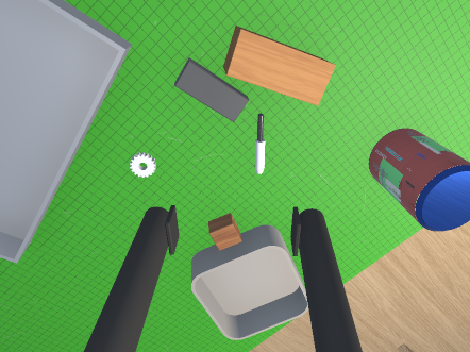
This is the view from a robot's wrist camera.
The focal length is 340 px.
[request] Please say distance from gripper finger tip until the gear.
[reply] 0.234 m
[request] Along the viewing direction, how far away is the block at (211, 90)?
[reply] 0.335 m
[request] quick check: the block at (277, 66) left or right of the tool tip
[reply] Right
